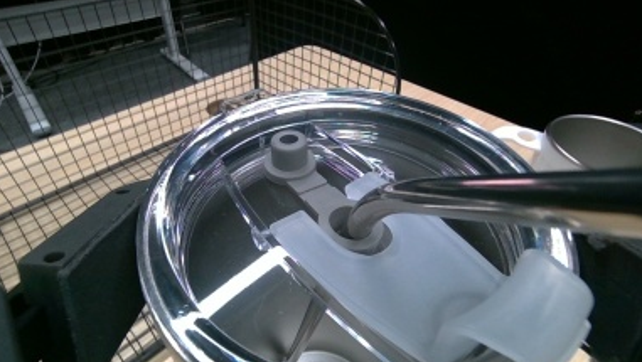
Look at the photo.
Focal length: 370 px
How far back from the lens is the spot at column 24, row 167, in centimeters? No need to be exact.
It's 37 centimeters away.
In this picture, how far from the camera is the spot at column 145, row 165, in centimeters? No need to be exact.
The depth is 38 centimeters.
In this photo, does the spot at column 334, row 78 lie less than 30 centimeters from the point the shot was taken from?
No.
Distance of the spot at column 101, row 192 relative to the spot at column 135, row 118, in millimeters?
Roughly 140 millimeters.
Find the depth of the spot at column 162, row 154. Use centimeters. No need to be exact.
Approximately 40 centimeters.
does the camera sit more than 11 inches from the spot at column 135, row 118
Yes.
